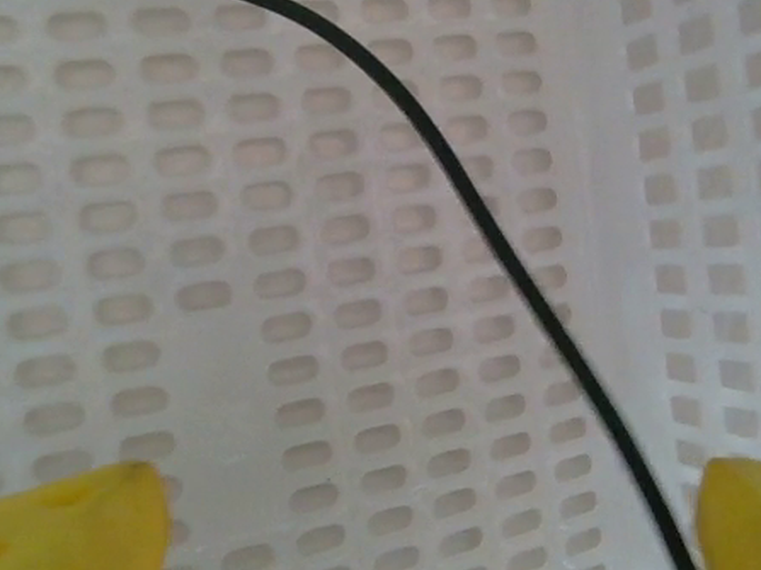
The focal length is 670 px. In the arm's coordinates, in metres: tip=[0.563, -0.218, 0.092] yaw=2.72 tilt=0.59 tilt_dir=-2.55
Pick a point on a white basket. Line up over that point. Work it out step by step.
White basket: at (171, 245)
Going straight down, the gripper lands at: (347, 417)
Error right in the picture ≈ -0.035 m
Error up in the picture ≈ 0.037 m
Picture right, in the arm's axes = (cos(yaw), sin(yaw)) = (cos(2.72), sin(2.72)) = (-0.912, 0.409)
Picture up, in the arm's axes = (-sin(yaw), cos(yaw)) = (-0.409, -0.912)
Move = error right · picture right + error up · picture up = -0.035 · (-0.912, 0.409) + 0.037 · (-0.409, -0.912) = (0.017, -0.048) m
Goal = tip + move = (0.563, -0.218) + (0.017, -0.048) = (0.580, -0.266) m
Length of the move = √(0.017² + (-0.048)²) = 0.051 m
Lined up before the move (within 0.02 m)? 0.051 ≥ 0.02, so no
